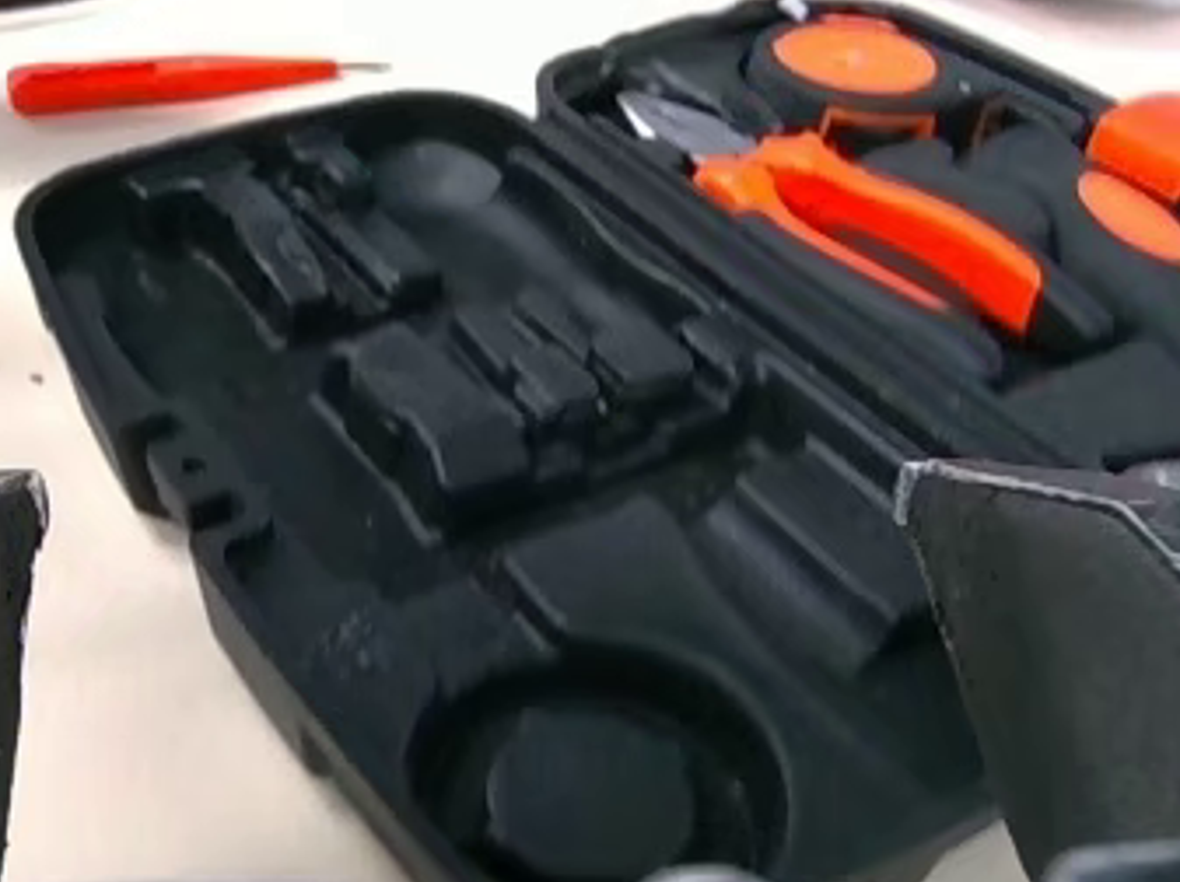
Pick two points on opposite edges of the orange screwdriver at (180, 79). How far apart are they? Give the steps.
Physical span ≈ 12.3 cm
Opposite edges: (8, 91), (382, 67)
Span in pixels = sqrt((382 - 8)^2 + (91 - 67)^2) = 375 px
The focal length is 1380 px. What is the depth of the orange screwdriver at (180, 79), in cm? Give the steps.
Depth = focal length * physical span / span in pixels = 1380 * 12.3 / 375 = 45.3 cm
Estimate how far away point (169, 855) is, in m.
0.237
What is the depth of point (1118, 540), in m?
0.075
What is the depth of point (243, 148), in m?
0.356
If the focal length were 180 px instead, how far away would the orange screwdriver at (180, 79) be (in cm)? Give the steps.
Depth = focal length * physical span / span in pixels = 180 * 12.3 / 375 = 5.9 cm
